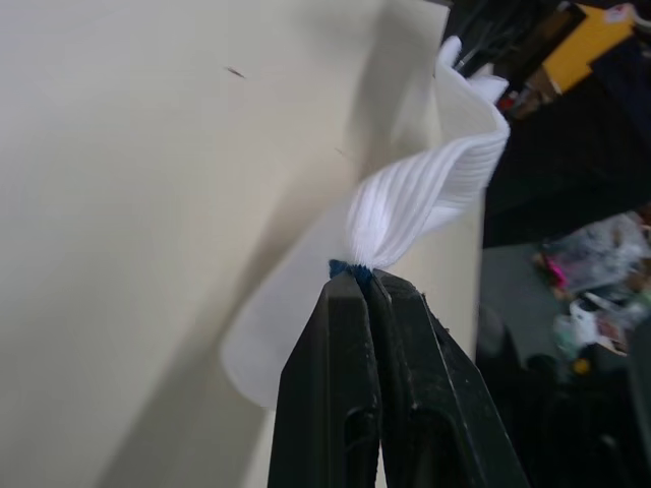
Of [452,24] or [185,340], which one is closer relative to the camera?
[185,340]

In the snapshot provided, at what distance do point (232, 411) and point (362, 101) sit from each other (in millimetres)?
177

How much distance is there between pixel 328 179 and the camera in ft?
0.575

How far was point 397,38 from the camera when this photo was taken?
1.000 ft

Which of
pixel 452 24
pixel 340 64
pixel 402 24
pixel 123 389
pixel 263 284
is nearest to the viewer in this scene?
pixel 123 389

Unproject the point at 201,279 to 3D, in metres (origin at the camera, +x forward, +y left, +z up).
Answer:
(0.121, 0.038, -0.011)

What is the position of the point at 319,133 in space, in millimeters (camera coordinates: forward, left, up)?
(187, 3, 51)

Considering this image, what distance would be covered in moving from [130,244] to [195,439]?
0.185 ft

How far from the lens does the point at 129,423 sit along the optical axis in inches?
3.67

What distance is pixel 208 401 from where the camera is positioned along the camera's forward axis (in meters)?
0.105

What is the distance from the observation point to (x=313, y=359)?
0.212ft

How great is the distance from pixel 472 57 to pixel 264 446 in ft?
0.592

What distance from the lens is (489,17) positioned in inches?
7.09

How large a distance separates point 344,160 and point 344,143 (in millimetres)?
11

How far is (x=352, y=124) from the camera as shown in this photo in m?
0.207

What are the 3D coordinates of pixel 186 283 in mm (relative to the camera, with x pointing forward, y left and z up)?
(118, 41, -12)

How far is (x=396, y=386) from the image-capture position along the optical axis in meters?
0.061

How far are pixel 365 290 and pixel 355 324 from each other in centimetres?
1.7

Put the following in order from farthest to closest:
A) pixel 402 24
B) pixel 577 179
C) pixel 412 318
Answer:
pixel 577 179
pixel 402 24
pixel 412 318

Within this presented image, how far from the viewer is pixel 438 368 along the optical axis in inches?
2.46

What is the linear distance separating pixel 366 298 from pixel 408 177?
3.5 centimetres

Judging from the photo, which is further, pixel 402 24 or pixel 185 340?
pixel 402 24

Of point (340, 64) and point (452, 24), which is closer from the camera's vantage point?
point (452, 24)
